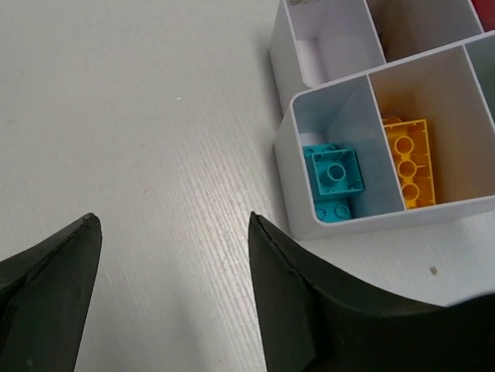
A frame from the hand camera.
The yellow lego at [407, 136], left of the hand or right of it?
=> Right
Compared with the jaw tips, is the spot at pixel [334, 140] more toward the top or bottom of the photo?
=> Top
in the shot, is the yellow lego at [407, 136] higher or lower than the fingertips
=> Higher
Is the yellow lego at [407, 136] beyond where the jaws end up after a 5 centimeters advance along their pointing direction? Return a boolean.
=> True
